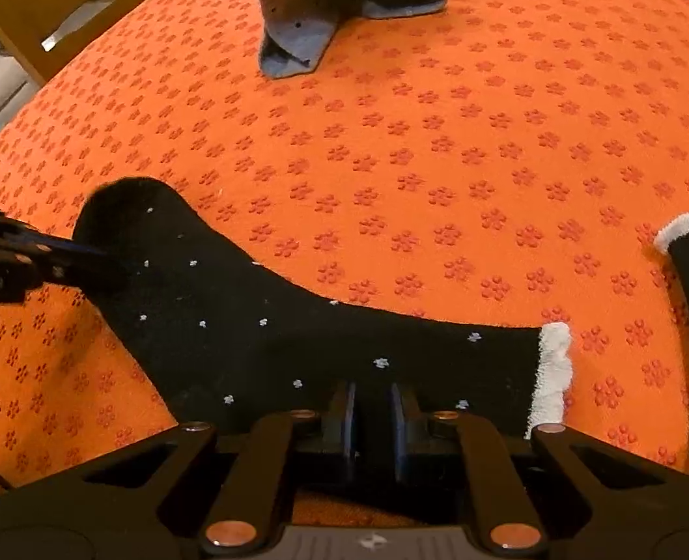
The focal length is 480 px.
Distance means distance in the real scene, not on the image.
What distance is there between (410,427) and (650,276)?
13.6 cm

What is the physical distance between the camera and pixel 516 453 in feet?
0.27

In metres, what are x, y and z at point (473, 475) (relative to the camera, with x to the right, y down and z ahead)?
(0.020, 0.031, 0.071)

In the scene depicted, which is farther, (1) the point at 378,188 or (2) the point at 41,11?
(2) the point at 41,11

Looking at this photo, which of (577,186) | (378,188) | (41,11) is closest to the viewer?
(577,186)

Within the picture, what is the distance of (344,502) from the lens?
0.15 m

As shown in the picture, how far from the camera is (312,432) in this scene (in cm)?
9.8

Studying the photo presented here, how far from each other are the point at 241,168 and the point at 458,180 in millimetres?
120

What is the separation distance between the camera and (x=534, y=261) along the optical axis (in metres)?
0.19

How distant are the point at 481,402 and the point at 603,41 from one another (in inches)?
9.69

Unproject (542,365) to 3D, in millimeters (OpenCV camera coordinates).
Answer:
(65, 29, 150)

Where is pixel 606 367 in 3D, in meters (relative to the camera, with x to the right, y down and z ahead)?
(0.097, 0.033, 0.159)

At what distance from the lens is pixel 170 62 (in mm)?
362

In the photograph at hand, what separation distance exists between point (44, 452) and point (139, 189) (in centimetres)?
15.1

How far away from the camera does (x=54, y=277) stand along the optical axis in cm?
19.4

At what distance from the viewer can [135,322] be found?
21.5 centimetres

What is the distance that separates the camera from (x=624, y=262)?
0.18 metres

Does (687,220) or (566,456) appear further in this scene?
(687,220)

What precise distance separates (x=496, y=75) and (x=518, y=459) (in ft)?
0.77

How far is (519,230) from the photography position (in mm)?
198

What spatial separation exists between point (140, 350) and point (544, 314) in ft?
0.57

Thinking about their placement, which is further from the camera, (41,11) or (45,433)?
(41,11)

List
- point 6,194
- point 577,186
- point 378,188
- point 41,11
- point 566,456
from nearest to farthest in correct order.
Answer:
point 566,456 < point 577,186 < point 378,188 < point 6,194 < point 41,11
